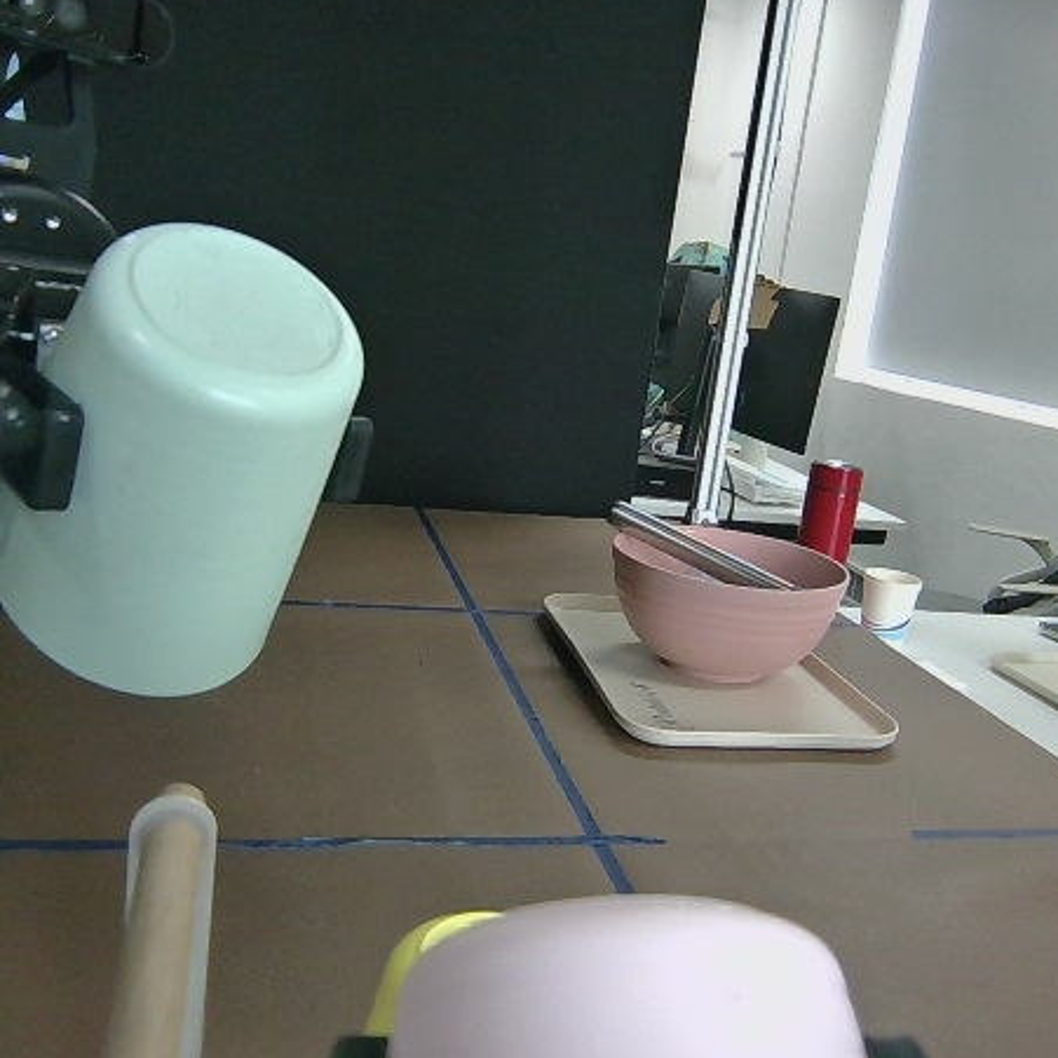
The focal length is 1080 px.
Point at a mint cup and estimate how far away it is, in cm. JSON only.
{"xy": [172, 451], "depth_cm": 25.5}
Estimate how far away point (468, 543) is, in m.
1.239
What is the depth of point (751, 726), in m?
0.807
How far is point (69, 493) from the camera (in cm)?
26.1
